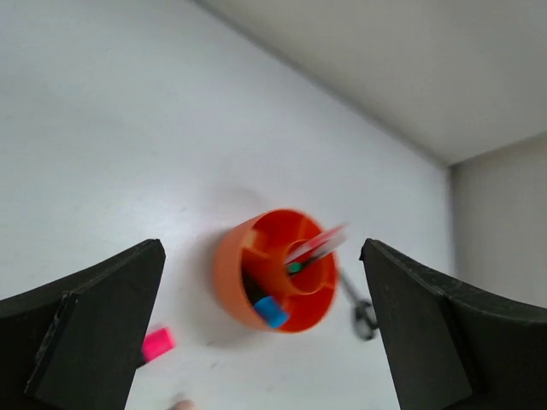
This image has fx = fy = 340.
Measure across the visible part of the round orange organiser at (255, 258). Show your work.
True size ≈ 15.6 cm
Edges: (214, 271), (336, 271)
Apparent size = 336 - 214 = 122 px
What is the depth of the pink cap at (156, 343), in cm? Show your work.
True size ≈ 2.4 cm
Edges: (151, 334), (162, 353)
Apparent size = sqrt((162 - 151)^2 + (353 - 334)^2) = 22 px
Depth = focal length * true size / apparent size = 340 * 2.4 / 22 = 37.1 cm
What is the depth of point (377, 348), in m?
0.574
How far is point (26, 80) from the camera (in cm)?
36.6
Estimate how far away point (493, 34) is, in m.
0.529
